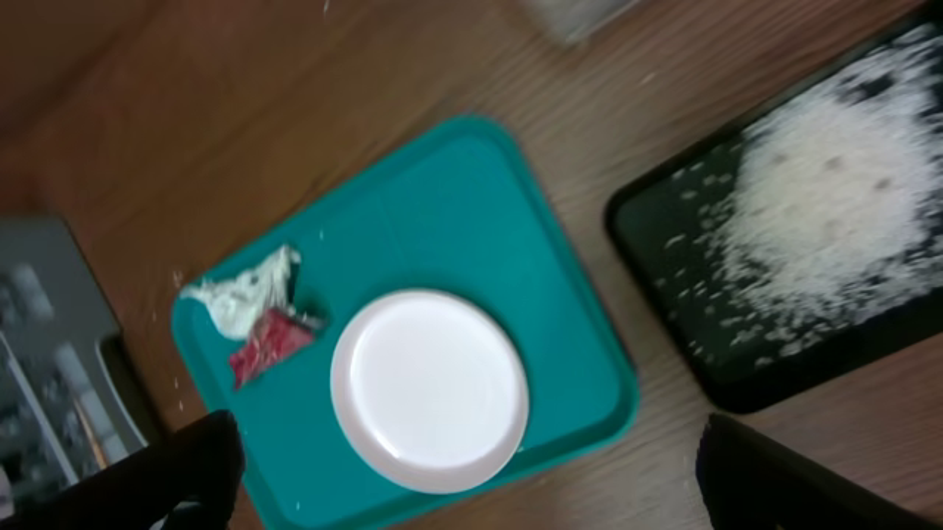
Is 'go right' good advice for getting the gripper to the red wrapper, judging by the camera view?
no
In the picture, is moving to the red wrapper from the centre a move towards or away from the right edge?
away from
